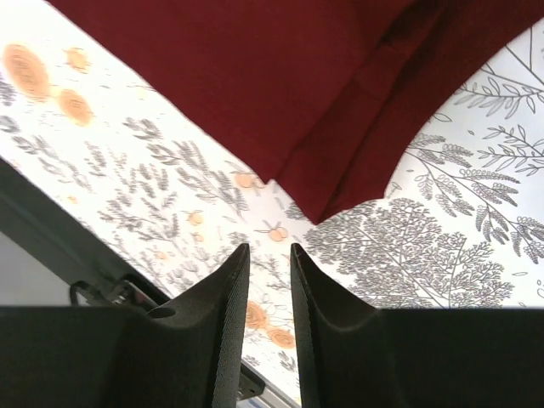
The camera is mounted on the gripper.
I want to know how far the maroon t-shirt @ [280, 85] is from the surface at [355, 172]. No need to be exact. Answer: About 63mm, straight-line.
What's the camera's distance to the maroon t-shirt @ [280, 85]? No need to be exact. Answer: It's roughly 182mm from the lens.
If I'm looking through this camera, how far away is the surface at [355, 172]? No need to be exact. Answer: Looks like 189mm.
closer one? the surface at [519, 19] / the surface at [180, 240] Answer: The surface at [519, 19], I think.
